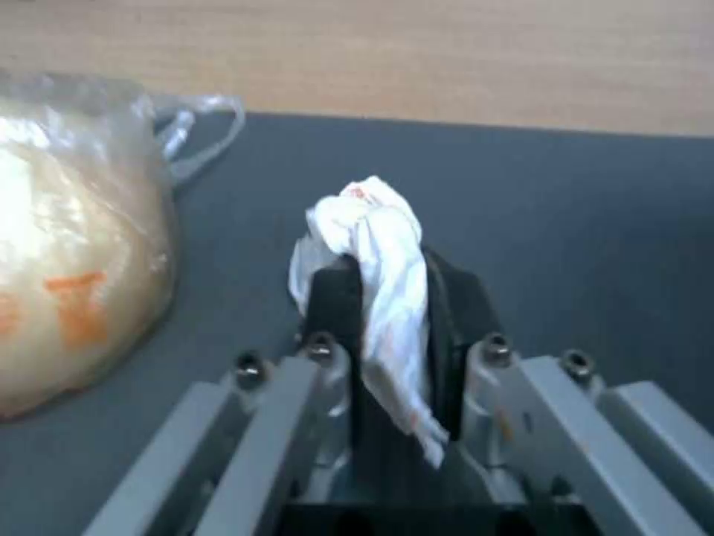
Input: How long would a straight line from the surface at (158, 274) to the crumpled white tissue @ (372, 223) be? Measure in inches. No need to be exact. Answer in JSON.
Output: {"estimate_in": 3}
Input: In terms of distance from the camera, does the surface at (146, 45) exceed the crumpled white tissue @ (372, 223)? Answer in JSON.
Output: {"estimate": true}
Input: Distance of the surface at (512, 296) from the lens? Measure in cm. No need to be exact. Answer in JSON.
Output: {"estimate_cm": 15}
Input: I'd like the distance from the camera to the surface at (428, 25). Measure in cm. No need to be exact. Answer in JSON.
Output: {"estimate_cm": 33}
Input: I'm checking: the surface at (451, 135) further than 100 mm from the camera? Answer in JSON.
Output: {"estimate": true}
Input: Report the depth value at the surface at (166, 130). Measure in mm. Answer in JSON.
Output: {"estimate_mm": 188}
